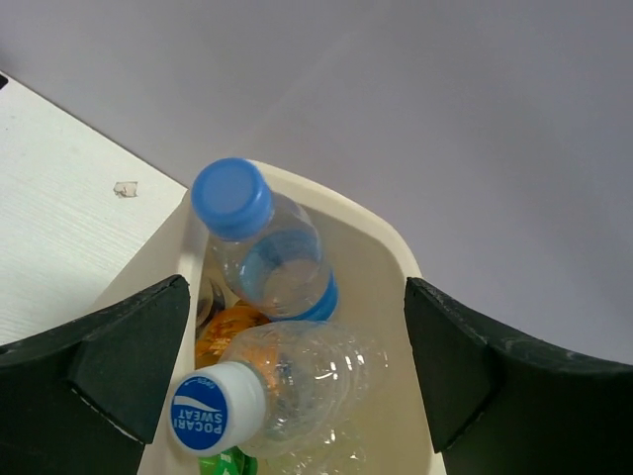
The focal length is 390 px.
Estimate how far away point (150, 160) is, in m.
0.484
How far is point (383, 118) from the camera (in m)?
0.397
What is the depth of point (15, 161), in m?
0.385
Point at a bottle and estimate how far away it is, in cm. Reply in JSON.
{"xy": [293, 281], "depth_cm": 22.9}
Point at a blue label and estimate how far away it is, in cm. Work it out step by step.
Location: (199, 403)
Edges: (198, 376), (198, 449)
Apparent span = 449 - 376 = 73 px
Physical span ≈ 2.5 cm
Distance = focal length * physical span / apparent span = 390 * 2.5 / 73 = 13.4 cm
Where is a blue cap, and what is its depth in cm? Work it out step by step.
Location: (231, 197)
Edges: (211, 163), (252, 236)
Apparent span = sqrt((252 - 211)^2 + (236 - 163)^2) = 84 px
Physical span ≈ 3.5 cm
Distance = focal length * physical span / apparent span = 390 * 3.5 / 84 = 16.2 cm
